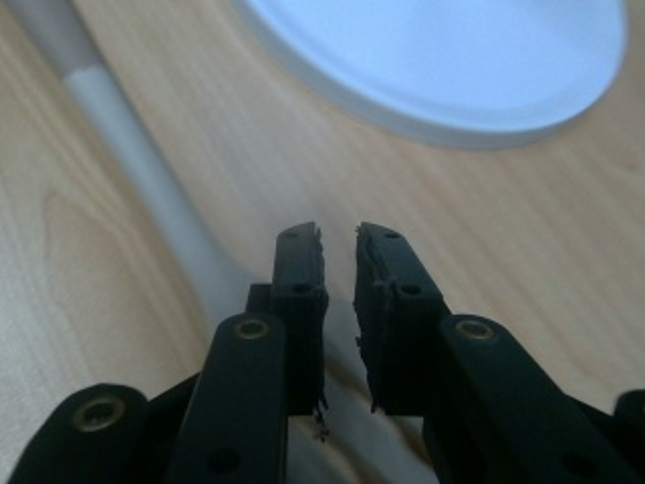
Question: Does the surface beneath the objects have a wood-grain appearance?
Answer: Yes, the surface displays a light wood grain.

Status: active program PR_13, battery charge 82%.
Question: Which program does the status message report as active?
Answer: Program PR_13

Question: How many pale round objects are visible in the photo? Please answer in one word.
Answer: One

Question: Do you think the white shaft at pixel 140,152 or the surface at 396,438 is closer to the camera?
Answer: the surface at 396,438

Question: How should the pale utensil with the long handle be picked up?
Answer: The jaws should close firmly across the narrow handle so that the utensil does not twist when lifted.

